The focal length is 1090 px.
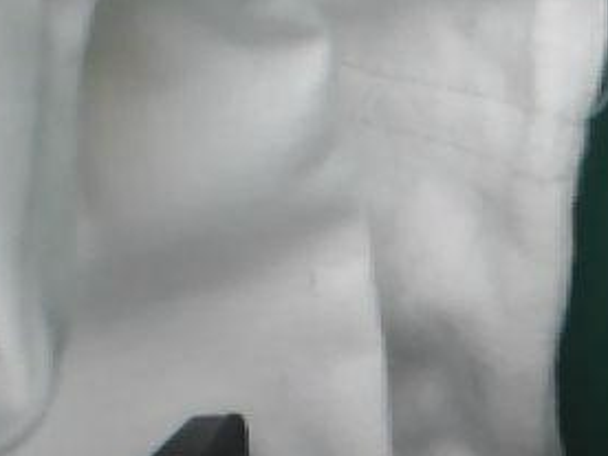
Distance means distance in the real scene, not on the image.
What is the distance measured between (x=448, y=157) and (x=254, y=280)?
0.027 m

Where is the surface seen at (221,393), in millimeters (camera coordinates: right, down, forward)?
(-10, 20, 136)

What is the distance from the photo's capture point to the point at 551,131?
0.119 m

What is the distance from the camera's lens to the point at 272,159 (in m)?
0.122

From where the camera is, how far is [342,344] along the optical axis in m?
0.128

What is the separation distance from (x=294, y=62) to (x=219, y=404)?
44 mm

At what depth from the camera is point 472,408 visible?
13.4 centimetres

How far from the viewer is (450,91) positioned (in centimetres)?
12.7

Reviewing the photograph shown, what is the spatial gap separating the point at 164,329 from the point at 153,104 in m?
0.031

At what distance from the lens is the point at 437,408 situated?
0.137 m

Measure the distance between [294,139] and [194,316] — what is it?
2.7 cm

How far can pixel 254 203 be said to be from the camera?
125mm

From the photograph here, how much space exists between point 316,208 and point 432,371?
0.087ft

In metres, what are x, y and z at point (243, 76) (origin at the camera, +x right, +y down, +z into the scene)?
(-0.006, -0.016, 0.118)

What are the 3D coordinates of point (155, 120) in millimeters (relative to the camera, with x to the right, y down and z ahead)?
(-16, -12, 118)

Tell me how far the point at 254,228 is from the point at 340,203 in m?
0.010

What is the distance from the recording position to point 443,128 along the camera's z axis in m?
0.129

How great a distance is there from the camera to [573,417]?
137 millimetres
